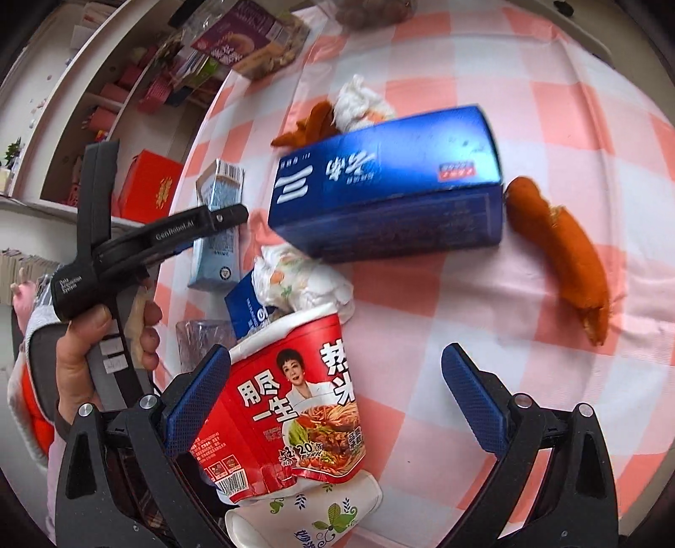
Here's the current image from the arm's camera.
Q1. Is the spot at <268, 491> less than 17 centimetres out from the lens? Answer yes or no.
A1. Yes

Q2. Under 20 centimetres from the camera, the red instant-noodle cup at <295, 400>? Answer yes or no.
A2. Yes

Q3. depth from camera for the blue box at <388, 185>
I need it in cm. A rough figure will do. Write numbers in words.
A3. Nine centimetres

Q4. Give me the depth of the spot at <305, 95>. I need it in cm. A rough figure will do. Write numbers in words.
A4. Twenty centimetres

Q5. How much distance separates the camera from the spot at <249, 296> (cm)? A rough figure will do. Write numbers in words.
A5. Eighteen centimetres

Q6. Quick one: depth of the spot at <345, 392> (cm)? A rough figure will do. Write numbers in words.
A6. Eleven centimetres

